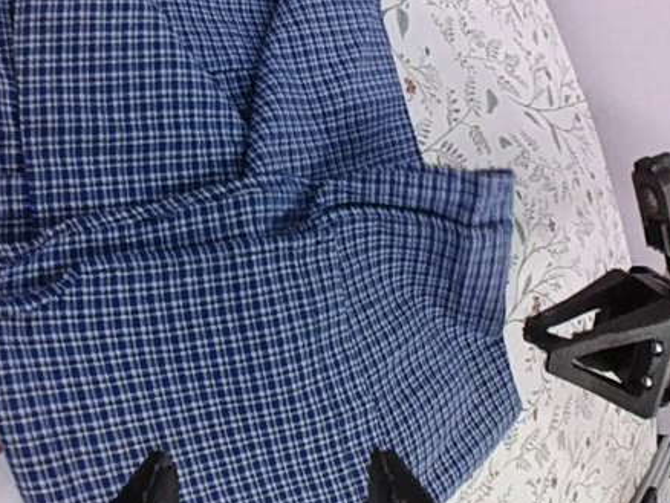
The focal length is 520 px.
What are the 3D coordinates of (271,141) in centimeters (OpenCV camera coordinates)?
(-3.0, -5.2, 24.3)

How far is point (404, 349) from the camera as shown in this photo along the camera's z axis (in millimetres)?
284

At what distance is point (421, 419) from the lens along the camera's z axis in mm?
277

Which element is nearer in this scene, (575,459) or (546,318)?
(546,318)

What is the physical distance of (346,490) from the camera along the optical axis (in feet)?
0.738

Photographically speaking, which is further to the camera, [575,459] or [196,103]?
[575,459]

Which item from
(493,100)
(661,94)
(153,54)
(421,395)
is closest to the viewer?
(153,54)

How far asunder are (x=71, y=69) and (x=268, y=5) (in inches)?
5.57

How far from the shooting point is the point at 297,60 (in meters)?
0.274

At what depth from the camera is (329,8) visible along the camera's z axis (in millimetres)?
283

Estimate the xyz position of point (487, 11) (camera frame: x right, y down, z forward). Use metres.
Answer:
(0.164, -0.245, 0.489)

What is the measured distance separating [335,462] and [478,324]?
14.3 cm

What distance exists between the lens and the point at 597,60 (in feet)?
2.097

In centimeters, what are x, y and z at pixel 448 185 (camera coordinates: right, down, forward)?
(6.8, -3.8, 30.4)

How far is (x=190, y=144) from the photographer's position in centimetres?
21.9

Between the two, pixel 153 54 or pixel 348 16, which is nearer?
pixel 153 54

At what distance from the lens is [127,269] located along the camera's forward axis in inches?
7.59

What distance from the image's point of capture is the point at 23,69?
0.178 meters

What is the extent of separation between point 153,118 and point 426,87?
236 millimetres

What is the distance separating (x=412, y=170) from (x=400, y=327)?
9.1 centimetres

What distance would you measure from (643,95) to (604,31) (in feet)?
0.344

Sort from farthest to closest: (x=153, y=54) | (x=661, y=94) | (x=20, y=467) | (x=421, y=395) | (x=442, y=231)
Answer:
1. (x=661, y=94)
2. (x=442, y=231)
3. (x=421, y=395)
4. (x=153, y=54)
5. (x=20, y=467)

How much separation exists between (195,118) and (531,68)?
43.9cm
